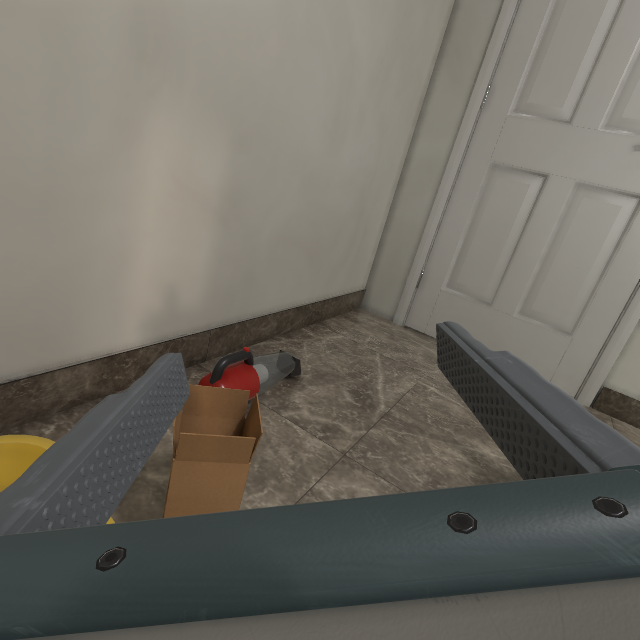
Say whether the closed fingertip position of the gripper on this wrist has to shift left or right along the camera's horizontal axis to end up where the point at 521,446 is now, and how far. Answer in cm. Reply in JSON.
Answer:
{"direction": "right", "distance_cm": 6.5}

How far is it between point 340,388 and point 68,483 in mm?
1168

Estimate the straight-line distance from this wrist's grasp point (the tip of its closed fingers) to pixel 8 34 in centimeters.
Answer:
69.1

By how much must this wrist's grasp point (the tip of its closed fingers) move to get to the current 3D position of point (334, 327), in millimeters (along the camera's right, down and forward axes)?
(68, 12, 1540)

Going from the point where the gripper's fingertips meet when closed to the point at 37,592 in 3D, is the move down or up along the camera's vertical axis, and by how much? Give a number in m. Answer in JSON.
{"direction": "down", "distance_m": 0.022}

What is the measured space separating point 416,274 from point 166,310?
1.264 m

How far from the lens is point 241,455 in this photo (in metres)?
0.530

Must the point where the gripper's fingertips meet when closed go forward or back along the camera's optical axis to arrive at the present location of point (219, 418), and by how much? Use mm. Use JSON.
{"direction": "forward", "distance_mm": 411}

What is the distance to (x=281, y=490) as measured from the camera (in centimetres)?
80.8

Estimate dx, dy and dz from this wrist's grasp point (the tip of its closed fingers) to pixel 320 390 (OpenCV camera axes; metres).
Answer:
(0.006, 0.192, 1.008)

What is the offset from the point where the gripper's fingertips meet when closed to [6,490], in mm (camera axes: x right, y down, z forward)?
(-79, 25, -100)

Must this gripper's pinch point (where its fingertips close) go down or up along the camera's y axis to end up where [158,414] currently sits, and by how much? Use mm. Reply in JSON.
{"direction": "down", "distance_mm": 20}

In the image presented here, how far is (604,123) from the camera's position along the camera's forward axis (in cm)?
149.5

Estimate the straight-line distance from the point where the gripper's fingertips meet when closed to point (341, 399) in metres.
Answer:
1.017

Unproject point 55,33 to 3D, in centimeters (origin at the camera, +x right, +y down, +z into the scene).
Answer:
(-39.4, -42.7, 60.2)

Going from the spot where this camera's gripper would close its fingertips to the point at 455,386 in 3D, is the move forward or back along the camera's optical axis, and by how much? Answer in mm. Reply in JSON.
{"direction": "back", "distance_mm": 26}

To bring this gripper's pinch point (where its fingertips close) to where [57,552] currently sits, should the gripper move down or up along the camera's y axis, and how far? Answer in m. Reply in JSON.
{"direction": "down", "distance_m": 0.020}

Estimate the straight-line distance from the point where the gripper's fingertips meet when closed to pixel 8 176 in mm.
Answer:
676

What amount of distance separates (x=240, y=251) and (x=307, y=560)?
1135 mm

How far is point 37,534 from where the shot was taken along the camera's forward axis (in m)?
0.075
